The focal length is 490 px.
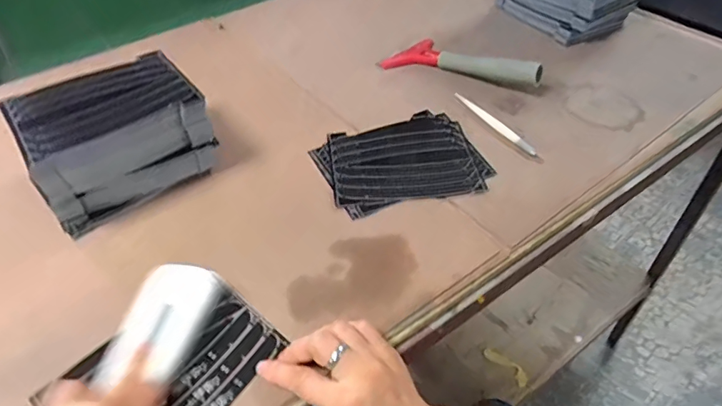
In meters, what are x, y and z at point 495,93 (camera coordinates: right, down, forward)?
(0.172, -0.141, 0.626)

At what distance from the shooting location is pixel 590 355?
44.58 inches

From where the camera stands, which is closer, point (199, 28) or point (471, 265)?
point (471, 265)

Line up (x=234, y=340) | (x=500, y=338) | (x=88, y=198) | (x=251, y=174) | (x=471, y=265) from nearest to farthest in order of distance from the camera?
(x=234, y=340) < (x=471, y=265) < (x=88, y=198) < (x=251, y=174) < (x=500, y=338)

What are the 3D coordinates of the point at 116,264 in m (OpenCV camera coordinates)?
(-0.231, 0.058, 0.466)

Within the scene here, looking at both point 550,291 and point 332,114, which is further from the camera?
point 550,291

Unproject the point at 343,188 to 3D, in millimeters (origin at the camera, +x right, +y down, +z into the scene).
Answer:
(-18, -16, 516)

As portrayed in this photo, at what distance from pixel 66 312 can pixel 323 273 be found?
22.4 cm

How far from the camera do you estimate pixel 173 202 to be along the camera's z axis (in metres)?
0.52

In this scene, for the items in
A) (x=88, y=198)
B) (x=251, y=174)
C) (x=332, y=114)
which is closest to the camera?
(x=88, y=198)

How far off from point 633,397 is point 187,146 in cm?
108.0

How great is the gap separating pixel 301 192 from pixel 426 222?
13.7cm

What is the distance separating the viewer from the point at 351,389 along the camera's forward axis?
33.5cm

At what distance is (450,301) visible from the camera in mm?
421

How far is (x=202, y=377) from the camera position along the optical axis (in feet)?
1.23

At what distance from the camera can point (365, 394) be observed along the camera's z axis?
33.7cm

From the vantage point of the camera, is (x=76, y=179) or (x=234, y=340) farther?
(x=76, y=179)

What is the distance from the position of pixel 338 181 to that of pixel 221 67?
29.0cm

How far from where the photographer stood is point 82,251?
1.560 ft

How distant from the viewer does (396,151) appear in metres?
0.55

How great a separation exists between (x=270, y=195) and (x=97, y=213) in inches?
6.86

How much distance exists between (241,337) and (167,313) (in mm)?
61

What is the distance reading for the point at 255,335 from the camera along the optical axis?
401mm
